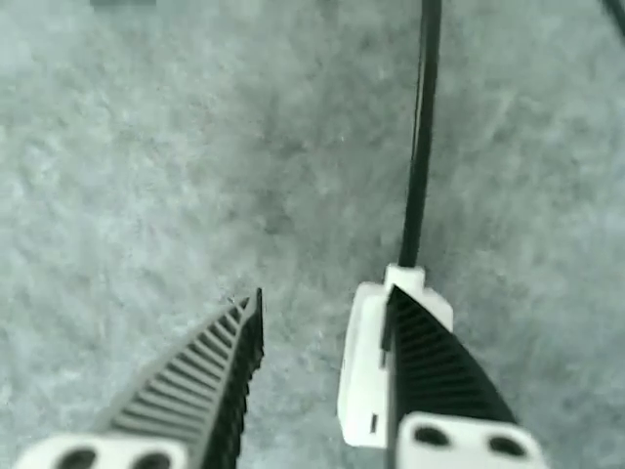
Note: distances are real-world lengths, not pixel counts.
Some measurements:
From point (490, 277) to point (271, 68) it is 0.086 m.
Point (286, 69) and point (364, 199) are 0.041 m apart.
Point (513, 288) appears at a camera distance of 0.131 m.
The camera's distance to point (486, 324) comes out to 0.134 m.
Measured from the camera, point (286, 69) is 0.119 m away.
